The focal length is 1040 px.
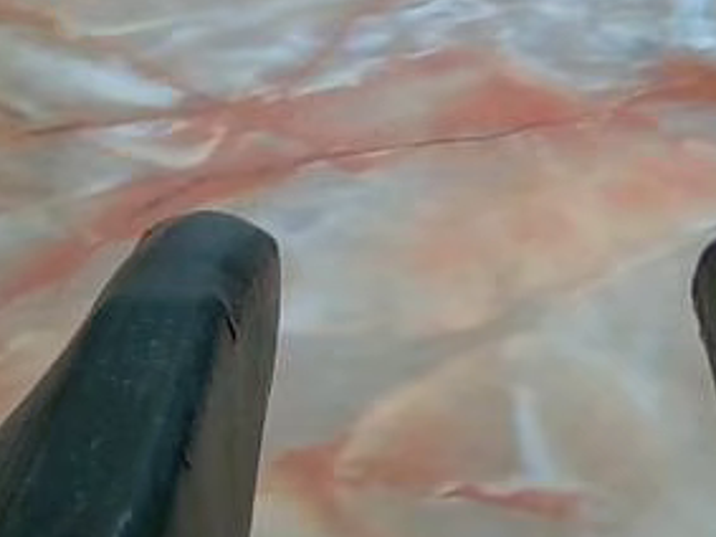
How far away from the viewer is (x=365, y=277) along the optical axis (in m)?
0.283

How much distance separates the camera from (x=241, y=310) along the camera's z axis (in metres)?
0.084

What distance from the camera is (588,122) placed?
360 millimetres

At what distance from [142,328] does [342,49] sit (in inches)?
13.22

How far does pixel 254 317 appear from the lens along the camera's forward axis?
3.54 inches

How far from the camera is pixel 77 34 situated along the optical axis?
396 millimetres

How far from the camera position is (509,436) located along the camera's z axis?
237mm

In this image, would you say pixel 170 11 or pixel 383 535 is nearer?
pixel 383 535

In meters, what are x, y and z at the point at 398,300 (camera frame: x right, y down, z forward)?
(0.011, 0.008, 0.275)

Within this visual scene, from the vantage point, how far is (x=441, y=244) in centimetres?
29.7

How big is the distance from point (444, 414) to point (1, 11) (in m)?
0.271

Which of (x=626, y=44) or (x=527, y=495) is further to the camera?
(x=626, y=44)

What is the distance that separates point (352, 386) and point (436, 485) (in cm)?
3.5

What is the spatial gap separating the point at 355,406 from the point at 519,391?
4.1cm

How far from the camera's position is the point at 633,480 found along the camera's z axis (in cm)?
22.8

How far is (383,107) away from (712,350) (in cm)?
26.6

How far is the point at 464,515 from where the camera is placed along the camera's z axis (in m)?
0.218

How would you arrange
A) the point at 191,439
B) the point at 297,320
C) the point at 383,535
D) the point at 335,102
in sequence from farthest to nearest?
the point at 335,102, the point at 297,320, the point at 383,535, the point at 191,439

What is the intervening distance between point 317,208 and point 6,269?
0.089 m

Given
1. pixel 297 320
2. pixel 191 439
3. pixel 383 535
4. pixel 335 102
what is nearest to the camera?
pixel 191 439

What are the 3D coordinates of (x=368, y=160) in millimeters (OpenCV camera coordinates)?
(3, -35, 331)

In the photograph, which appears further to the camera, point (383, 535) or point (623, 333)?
point (623, 333)

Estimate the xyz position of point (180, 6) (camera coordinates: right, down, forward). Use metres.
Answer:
(-0.074, -0.109, 0.422)
